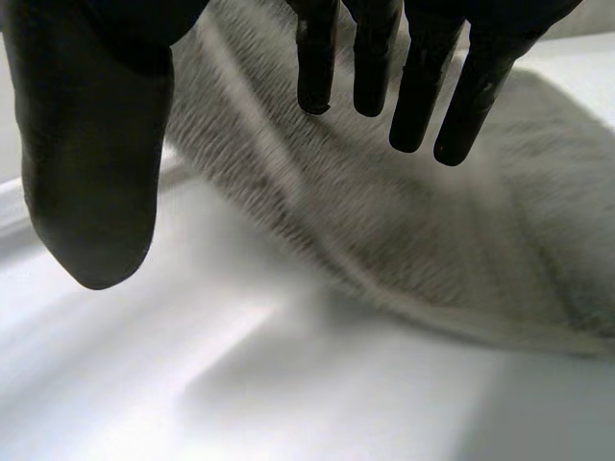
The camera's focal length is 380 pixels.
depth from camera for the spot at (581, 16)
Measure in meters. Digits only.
0.548
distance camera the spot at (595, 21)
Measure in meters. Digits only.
0.541
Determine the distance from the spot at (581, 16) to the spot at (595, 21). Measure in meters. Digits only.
0.019
